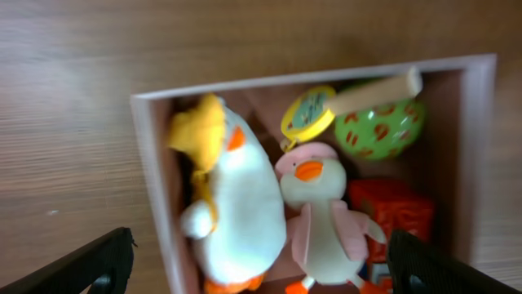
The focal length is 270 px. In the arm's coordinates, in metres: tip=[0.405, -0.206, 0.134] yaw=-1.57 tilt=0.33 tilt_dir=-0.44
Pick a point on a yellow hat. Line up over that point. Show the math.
Yellow hat: pixel (196, 138)
Going straight down, the gripper lands at: (241, 176)
Gap right in the picture ≈ -0.029 m
Gap up in the picture ≈ 0.026 m
Picture right, in the arm's axes = (cos(yaw), sin(yaw)) = (cos(-1.57), sin(-1.57)) = (0.001, -1.000)
Picture up, in the arm's axes = (-sin(yaw), cos(yaw)) = (1.000, 0.001)
Move = gap right * picture right + gap up * picture up = -0.029 * (0.001, -1.000) + 0.026 * (1.000, 0.001) = (0.026, 0.029) m
Target = tip + move = (0.405, -0.206) + (0.026, 0.029) = (0.431, -0.177) m
Distance to move = sqrt(0.026^2 + 0.029^2) = 0.039 m
Already lined up (within 0.02 m)? 0.039 >= 0.02, so no
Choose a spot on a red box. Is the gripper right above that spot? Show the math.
Red box: pixel (383, 197)
Going straight down, the gripper lands at: (241, 176)
Gap right in the picture ≈ 0.103 m
Gap up in the picture ≈ -0.016 m
Picture right, in the arm's axes = (cos(yaw), sin(yaw)) = (cos(-1.57), sin(-1.57)) = (0.001, -1.000)
Picture up, in the arm's axes = (-sin(yaw), cos(yaw)) = (1.000, 0.001)
Move = gap right * picture right + gap up * picture up = 0.103 * (0.001, -1.000) + (-0.016) * (1.000, 0.001) = (-0.016, -0.103) m
Target = tip + move = (0.405, -0.206) + (-0.016, -0.103) = (0.389, -0.309) m
Distance to move = sqrt((-0.016)^2 + (-0.103)^2) = 0.104 m
Lined up (within 0.02 m)? 0.104 >= 0.02, so no
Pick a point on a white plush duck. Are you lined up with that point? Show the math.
White plush duck: pixel (232, 220)
Going straight down, the gripper lands at: (241, 176)
Gap right in the picture ≈ -0.007 m
Gap up in the picture ≈ -0.026 m
Picture right, in the arm's axes = (cos(yaw), sin(yaw)) = (cos(-1.57), sin(-1.57)) = (0.001, -1.000)
Picture up, in the arm's axes = (-sin(yaw), cos(yaw)) = (1.000, 0.001)
Move = gap right * picture right + gap up * picture up = -0.007 * (0.001, -1.000) + (-0.026) * (1.000, 0.001) = (-0.026, 0.007) m
Target = tip + move = (0.405, -0.206) + (-0.026, 0.007) = (0.379, -0.199) m
Distance to move = sqrt((-0.026)^2 + 0.007^2) = 0.027 m
Lined up (within 0.02 m)? 0.027 >= 0.02, so no
